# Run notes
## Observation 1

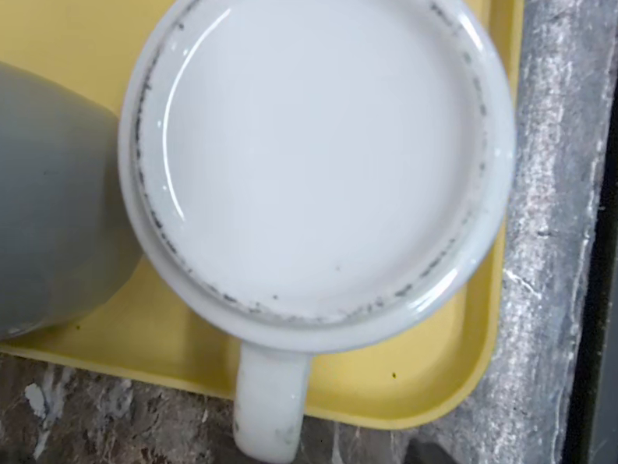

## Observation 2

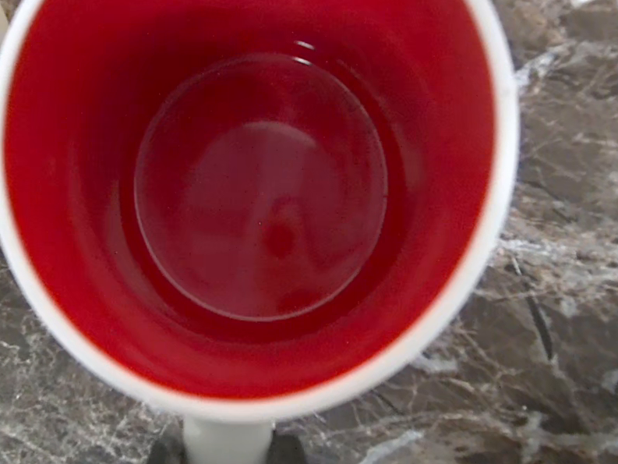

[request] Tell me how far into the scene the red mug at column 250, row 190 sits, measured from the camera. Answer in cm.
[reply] ~14.6cm
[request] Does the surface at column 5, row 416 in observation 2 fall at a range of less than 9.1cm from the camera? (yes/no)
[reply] no
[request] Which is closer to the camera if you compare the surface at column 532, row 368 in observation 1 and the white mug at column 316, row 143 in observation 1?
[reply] the white mug at column 316, row 143 in observation 1
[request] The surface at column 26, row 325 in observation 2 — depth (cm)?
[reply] ~15.5cm
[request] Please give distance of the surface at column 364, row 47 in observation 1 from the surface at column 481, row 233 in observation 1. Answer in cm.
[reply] ~4.1cm
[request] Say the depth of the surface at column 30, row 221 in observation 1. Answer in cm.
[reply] ~11.7cm
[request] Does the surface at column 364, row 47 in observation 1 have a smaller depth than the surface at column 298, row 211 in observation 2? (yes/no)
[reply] yes
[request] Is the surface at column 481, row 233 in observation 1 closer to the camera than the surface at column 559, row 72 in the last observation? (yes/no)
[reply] yes
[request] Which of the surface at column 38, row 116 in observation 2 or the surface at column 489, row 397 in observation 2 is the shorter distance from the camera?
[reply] the surface at column 38, row 116 in observation 2
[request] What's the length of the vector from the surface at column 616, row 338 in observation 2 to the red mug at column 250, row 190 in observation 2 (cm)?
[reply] ~10.8cm
